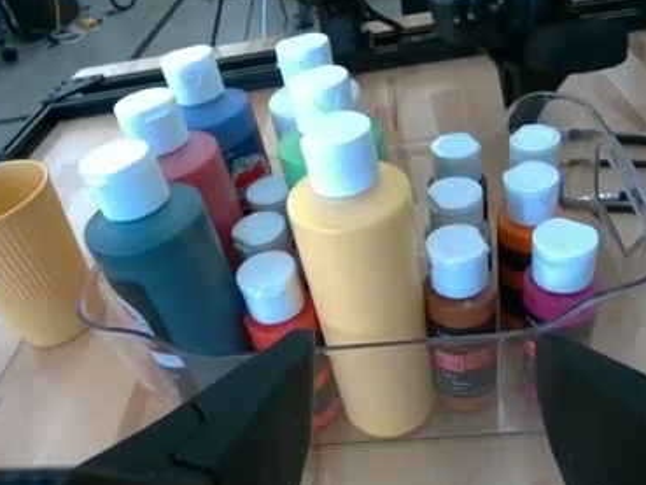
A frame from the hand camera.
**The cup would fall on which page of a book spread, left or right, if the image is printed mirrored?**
right

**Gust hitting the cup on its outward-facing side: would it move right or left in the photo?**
right

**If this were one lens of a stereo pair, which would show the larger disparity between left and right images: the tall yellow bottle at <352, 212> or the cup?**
the tall yellow bottle

